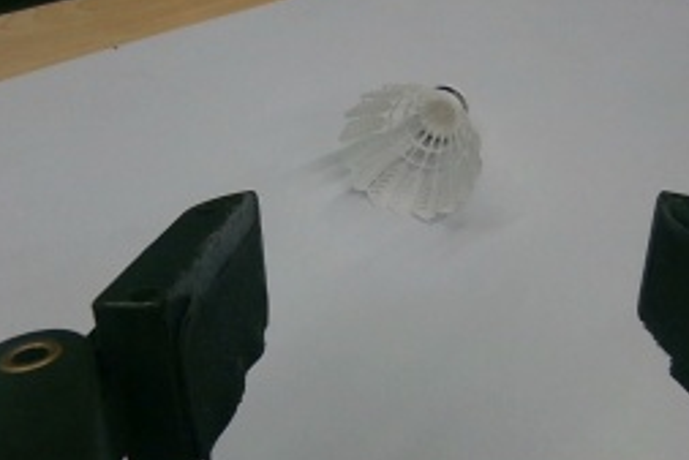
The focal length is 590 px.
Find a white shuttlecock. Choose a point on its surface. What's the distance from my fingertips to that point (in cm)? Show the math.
Where the fingertips would meet: at (440, 230), depth ≈ 10.8 cm
White shuttlecock: at (404, 161), depth ≈ 28.8 cm
Ahead = object depth - fingertip depth = 28.8 - 10.8 = 18.0 cm
Right of the fingertips ≈ -0.9 cm
Down from the fingertips ≈ -4.1 cm
Straight-line distance = √(ahead² + right² + down²) = √(18.0² + (-0.9)² + (-4.1)²) = 18.5 cm
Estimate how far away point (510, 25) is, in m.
0.41
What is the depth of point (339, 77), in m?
0.35
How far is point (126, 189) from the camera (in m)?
0.27
